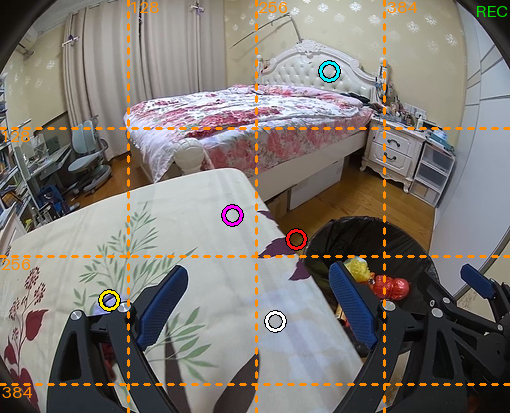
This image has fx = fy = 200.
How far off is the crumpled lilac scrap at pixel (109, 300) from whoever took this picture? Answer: Looks like 0.143 m.
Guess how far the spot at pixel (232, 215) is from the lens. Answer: Roughly 0.269 m.
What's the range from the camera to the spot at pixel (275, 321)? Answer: Approximately 0.158 m.
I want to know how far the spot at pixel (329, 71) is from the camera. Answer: Approximately 1.671 m.
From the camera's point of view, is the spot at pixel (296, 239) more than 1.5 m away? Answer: no
